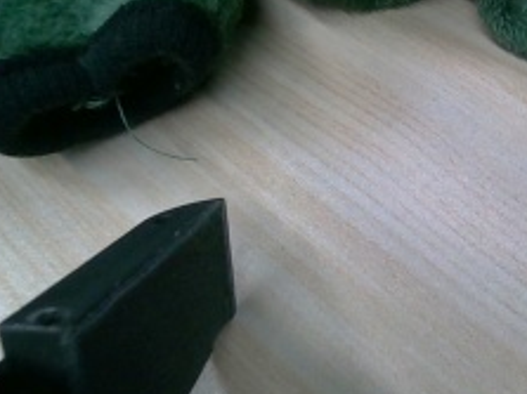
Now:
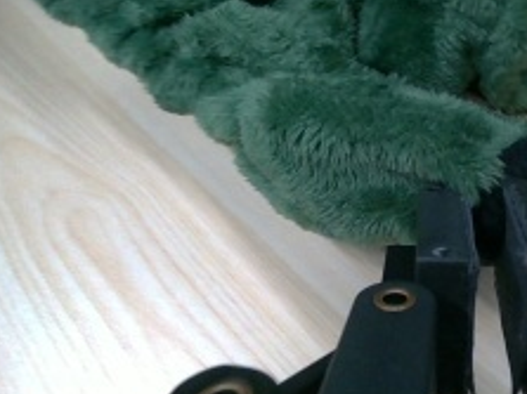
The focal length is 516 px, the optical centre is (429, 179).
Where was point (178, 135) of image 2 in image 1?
out of view
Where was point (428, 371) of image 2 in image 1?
on the gripper
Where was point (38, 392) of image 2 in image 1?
out of view
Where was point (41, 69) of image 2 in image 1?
out of view
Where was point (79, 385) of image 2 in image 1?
out of view
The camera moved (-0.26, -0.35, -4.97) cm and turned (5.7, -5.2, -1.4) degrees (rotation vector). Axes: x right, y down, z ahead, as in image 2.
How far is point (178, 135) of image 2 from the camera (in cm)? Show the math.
Same point in image 1: out of view, so can't triangulate
Depth ≈ 18.6 cm
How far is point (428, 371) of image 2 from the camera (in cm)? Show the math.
Same point in image 1: it moves with the camera, so can't triangulate
Depth ≈ 5.6 cm
